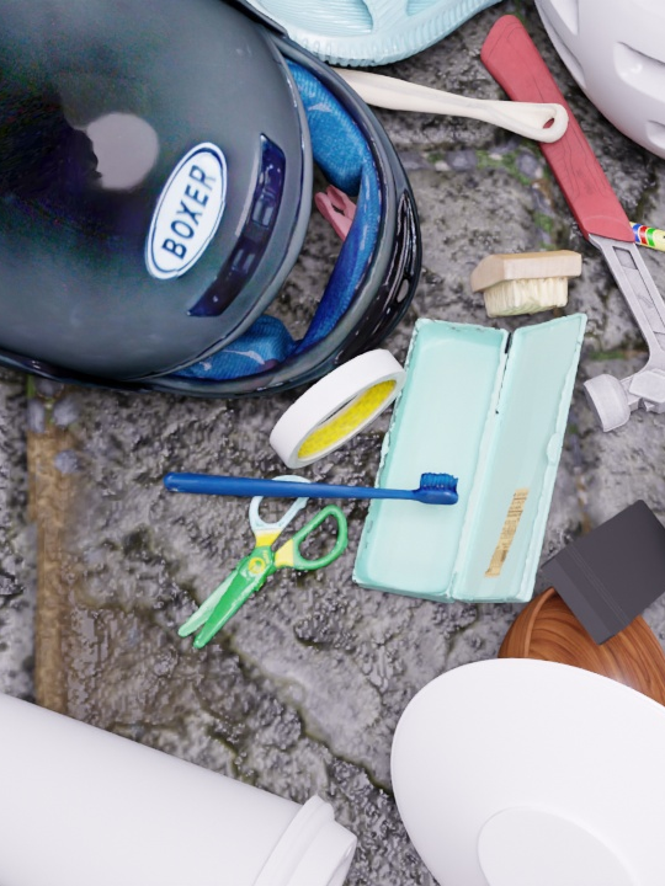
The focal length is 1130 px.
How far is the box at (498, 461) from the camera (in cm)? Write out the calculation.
Opposite edges: (495, 328), (438, 600)
True size across the line of sight ≈ 17.5 cm
Apparent size = √((495 − 438)² + (600 − 328)²) = 278 px
Depth = focal length × true size ÷ apparent size = 1130 × 17.5 ÷ 278 = 71.1 cm
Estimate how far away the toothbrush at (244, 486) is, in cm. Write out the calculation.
Opposite edges: (165, 488), (457, 488)
True size across the line of sight ≈ 18.0 cm
Apparent size = 457 − 165 = 292 px
Depth = focal length × true size ÷ apparent size = 1130 × 18.0 ÷ 292 = 69.7 cm
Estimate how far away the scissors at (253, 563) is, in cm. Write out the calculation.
Opposite edges: (178, 630), (346, 519)
True size across the line of sight ≈ 12.6 cm
Apparent size = √((346 − 178)² + (630 − 519)²) = 201 px
Depth = focal length × true size ÷ apparent size = 1130 × 12.6 ÷ 201 = 70.8 cm
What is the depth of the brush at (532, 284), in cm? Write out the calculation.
Opposite edges: (469, 280), (581, 273)
True size across the line of sight ≈ 7.3 cm
Apparent size = √((581 − 469)² + (280 − 273)²) = 112 px
Depth = focal length × true size ÷ apparent size = 1130 × 7.3 ÷ 112 = 73.7 cm
